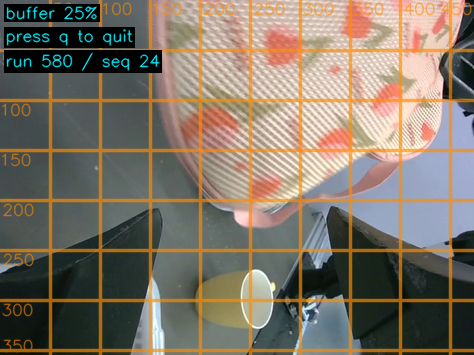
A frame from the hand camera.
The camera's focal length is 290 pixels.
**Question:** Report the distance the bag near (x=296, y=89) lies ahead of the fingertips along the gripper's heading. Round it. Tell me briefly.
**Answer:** Looking down the gripper's axis, the fingertips are behind the bag near (x=296, y=89) by 2 in.

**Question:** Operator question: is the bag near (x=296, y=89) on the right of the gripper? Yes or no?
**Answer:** Yes

